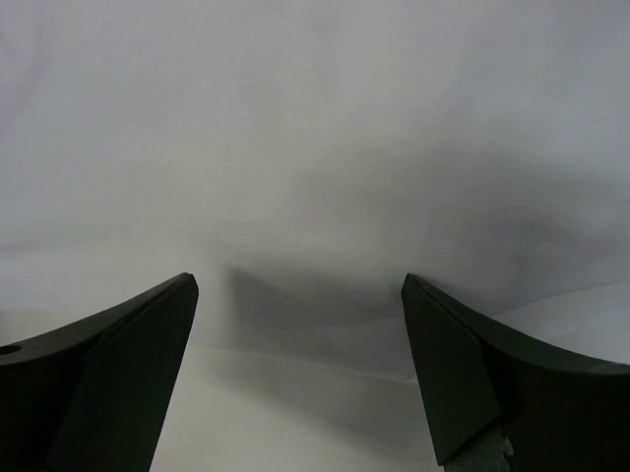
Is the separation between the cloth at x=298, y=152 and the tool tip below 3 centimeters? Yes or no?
no
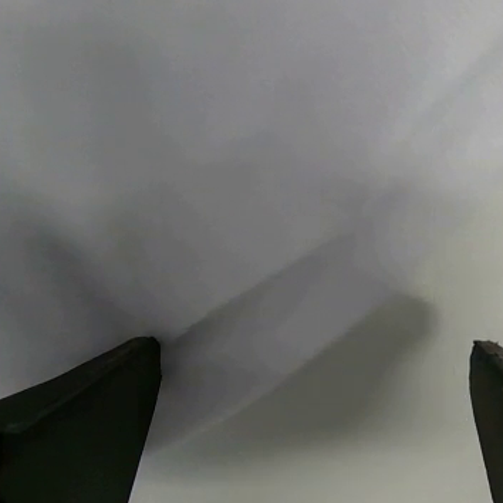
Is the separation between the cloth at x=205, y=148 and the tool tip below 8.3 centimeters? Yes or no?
yes
